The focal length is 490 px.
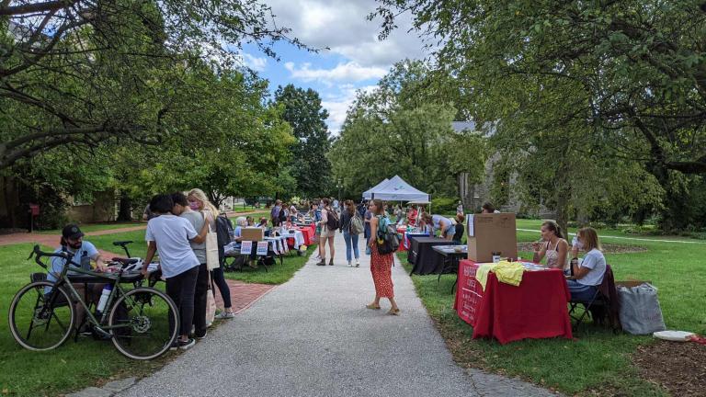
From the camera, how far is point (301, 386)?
15.1 feet

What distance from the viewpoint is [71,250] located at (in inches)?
239

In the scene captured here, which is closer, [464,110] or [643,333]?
[643,333]

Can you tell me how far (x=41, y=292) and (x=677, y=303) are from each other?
377 inches

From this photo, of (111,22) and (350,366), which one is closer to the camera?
(350,366)

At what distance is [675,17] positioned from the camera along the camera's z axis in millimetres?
4980

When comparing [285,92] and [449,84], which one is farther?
[285,92]

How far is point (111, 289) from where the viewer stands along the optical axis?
5766 mm

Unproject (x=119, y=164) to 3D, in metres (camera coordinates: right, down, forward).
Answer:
(-4.28, -0.61, 9.05)

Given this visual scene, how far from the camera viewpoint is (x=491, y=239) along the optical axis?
7.54 m

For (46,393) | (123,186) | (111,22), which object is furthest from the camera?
(123,186)

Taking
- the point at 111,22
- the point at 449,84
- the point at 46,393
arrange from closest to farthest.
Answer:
1. the point at 46,393
2. the point at 111,22
3. the point at 449,84

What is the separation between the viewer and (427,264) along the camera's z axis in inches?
486

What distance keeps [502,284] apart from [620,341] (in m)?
1.56

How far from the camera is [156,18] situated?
663 cm

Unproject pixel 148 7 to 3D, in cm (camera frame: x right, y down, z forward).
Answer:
(-257, -240, 622)

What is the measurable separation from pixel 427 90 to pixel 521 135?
70.7 inches

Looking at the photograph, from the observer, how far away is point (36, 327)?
20.2 ft

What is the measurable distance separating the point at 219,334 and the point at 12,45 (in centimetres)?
409

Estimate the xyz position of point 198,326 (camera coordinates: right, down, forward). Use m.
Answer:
(-1.96, 1.62, 6.26)

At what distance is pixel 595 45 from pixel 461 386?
155 inches

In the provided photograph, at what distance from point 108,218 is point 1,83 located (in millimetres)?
34857

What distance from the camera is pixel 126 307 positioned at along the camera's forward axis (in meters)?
5.63
